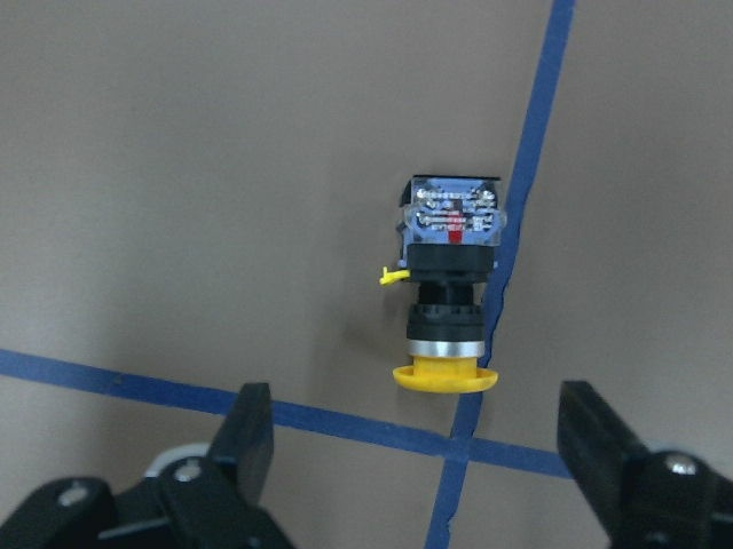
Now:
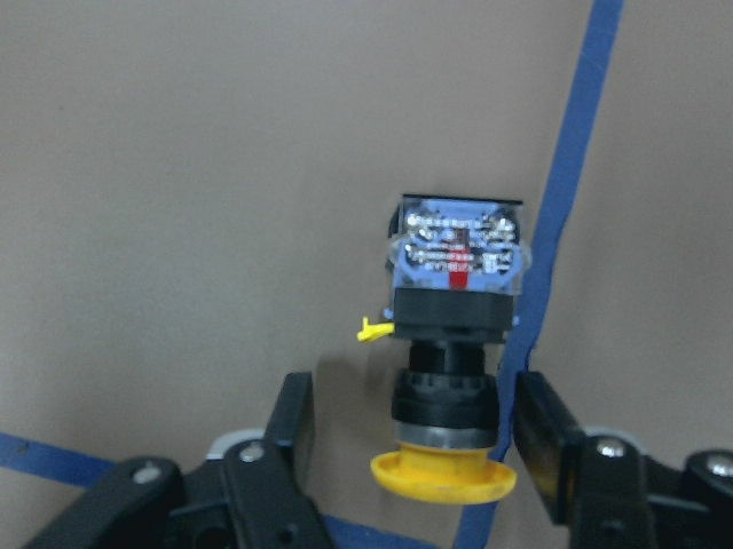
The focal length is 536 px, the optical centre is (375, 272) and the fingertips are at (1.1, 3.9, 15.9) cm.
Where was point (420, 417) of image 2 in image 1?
[429, 336]
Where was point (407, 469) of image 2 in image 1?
[420, 372]
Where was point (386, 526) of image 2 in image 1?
[401, 421]
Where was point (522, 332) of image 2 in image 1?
[499, 273]
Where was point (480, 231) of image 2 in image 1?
[470, 200]
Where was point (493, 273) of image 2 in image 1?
[479, 231]
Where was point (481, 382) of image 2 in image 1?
[473, 309]
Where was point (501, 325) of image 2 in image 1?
[485, 268]
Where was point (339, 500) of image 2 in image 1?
[366, 403]
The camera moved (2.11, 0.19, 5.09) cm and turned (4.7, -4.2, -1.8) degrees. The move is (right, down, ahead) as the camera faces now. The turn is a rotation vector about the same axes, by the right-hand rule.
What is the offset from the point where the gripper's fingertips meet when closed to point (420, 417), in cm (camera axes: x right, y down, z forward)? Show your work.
Same point in image 1: (429, 336)
Lens distortion: small
With the camera's turn undone = (429, 336) rotated by (-4.7, 4.2, 1.8) degrees = (467, 384)
Disparity in x = 467 - 420 = 47 px
Pixels from centre = 467 - 375 = 92 px
Depth = (focal length * move right - pixels from centre * move ahead) / disparity = (536 * 2.11 - 92 * 5.09) / 47 = (1130.96 - 468.28) / 47 = 662.68 / 47 = 14.1 cm
Right of the camera = (x - centre x) * depth / focal length = (420 - 375) * 14.1 / 536 = 1.2 cm
Down from the camera = (y - centre y) * depth / focal length = (417 - 272) * 14.1 / 536 = 3.8 cm
Offset = (right, down, depth) - fingertips = (1.2, 3.8, 14.1) - (1.1, 3.9, 15.9) = (0.1, -0.1, -1.8) cm
Between the fingers? yes
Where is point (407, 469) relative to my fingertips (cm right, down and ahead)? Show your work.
Same point in image 1: (420, 372)
Lens distortion: small
With the camera's turn undone = (420, 372) rotated by (-4.7, 4.2, 1.8) degrees = (457, 421)
Disparity in x = 457 - 407 = 50 px
Pixels from centre = 457 - 375 = 82 px
Depth = (focal length * move right - pixels from centre * move ahead) / disparity = (536 * 2.11 - 82 * 5.09) / 50 = (1130.96 - 417.38) / 50 = 713.58 / 50 = 14.3 cm
Right of the camera = (x - centre x) * depth / focal length = (407 - 375) * 14.3 / 536 = 0.9 cm
Down from the camera = (y - centre y) * depth / focal length = (469 - 272) * 14.3 / 536 = 5.3 cm
Offset = (right, down, depth) - fingertips = (0.9, 5.3, 14.3) - (1.1, 3.9, 15.9) = (-0.2, 1.4, -1.6) cm
Between the fingers? maybe
